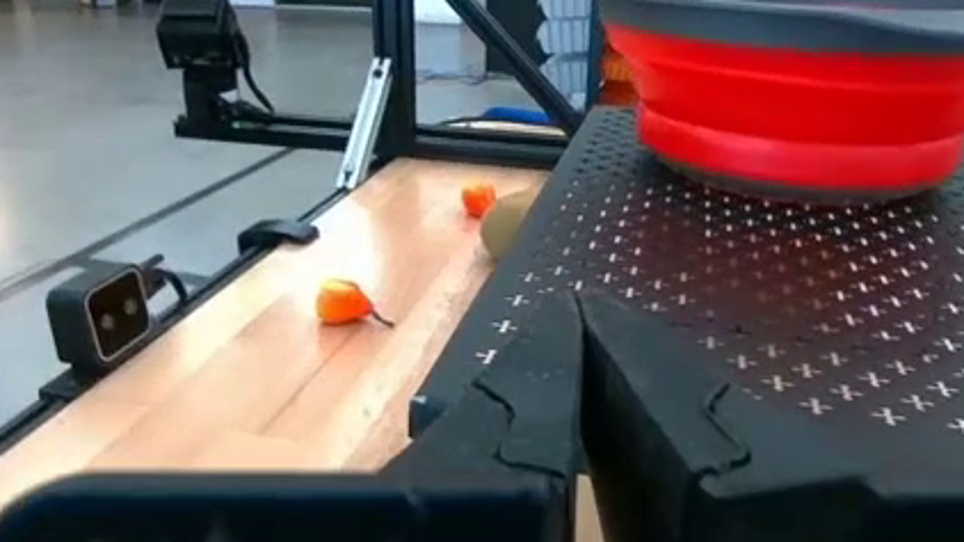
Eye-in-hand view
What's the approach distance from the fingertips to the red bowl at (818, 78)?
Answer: 175 mm
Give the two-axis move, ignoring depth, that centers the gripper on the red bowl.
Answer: 106 mm to the right, 1 mm up
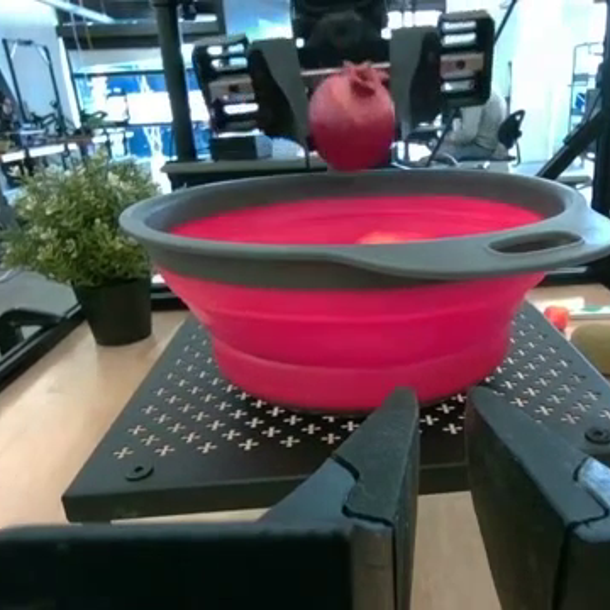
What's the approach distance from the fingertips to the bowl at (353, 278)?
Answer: 65 mm
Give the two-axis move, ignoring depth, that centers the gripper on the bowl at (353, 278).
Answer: 20 mm to the left, 7 mm up
